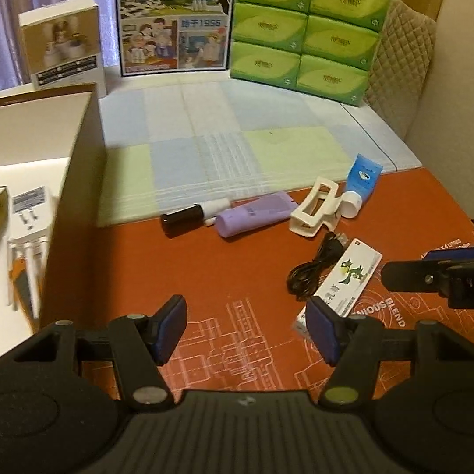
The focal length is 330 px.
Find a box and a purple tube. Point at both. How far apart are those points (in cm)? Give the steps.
Box: pixel (60, 33), depth ≈ 39.4 cm
Purple tube: pixel (274, 207), depth ≈ 39.0 cm
Gap across the image ≈ 43.5 cm
Depth gap = 39.4 − 39.0 = 0.4 cm
Total distance = √(gap across the image² + depth gap²) = √(43.5² + 0.4²) = 43.5 cm
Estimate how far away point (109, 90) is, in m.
0.553
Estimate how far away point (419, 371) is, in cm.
6.4
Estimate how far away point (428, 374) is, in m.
0.062
